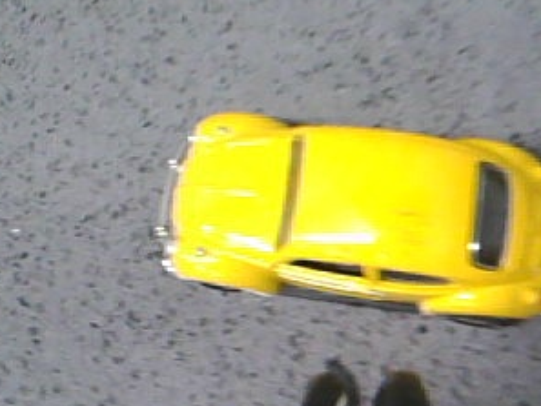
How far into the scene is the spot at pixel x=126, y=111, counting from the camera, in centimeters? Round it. 27cm
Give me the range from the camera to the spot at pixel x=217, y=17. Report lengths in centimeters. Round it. 28cm
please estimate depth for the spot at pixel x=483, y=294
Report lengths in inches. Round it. 9in
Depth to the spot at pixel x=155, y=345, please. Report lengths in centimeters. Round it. 25cm
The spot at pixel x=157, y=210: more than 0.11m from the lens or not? yes
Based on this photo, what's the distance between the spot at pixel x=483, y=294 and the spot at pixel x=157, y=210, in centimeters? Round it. 10cm
